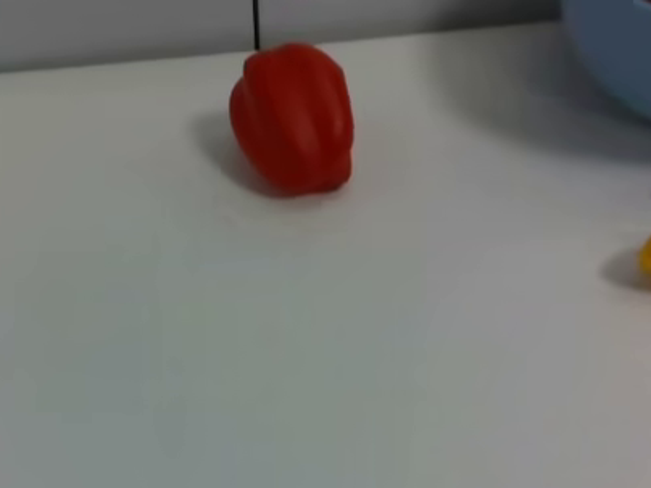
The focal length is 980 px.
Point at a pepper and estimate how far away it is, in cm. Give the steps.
Location: (290, 111)
Opposite edges: (277, 47), (306, 193)
Apparent size = sqrt((306 - 277)**2 + (193 - 47)**2) = 149 px
Actual size ~ 8.5 cm
Depth = focal length * actual size / apparent size = 980 * 8.5 / 149 = 55.9 cm
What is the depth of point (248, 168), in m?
0.588
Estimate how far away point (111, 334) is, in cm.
49.8
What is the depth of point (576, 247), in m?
0.520
